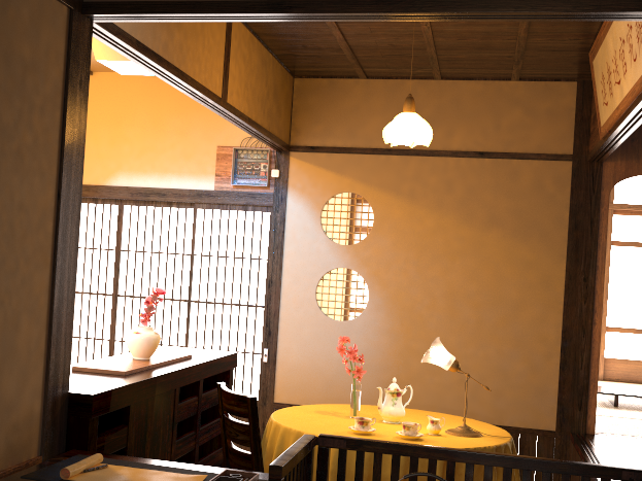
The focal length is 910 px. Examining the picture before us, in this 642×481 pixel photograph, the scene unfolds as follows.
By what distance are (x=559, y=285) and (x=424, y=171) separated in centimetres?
132

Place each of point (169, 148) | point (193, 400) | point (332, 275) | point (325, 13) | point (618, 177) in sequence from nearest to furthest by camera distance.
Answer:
point (325, 13), point (193, 400), point (618, 177), point (169, 148), point (332, 275)

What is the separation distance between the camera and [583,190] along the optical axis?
6.91 m

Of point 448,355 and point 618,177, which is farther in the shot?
point 448,355

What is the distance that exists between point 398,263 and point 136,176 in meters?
2.28

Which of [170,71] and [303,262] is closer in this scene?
[170,71]

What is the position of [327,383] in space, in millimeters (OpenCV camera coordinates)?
(47, 1125, 7174)

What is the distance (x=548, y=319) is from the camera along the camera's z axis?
22.7 feet

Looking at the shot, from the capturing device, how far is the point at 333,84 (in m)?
7.27

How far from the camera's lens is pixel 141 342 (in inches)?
183

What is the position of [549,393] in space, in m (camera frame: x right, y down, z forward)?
(1.69, 1.14, 6.89)

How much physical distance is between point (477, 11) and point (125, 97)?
488cm

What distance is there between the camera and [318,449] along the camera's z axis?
10.5ft

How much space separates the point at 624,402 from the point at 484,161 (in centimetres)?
332

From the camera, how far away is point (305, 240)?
23.8 feet

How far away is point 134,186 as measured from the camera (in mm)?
7513

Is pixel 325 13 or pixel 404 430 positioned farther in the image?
pixel 404 430

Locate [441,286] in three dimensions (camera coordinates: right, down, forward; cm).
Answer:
(92, 36, 706)

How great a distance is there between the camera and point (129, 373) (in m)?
4.21

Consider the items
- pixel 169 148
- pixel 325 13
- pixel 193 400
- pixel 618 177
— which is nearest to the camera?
pixel 325 13

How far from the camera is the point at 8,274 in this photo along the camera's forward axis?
3.05 metres

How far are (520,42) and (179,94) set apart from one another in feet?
9.49

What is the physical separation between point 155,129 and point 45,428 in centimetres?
448
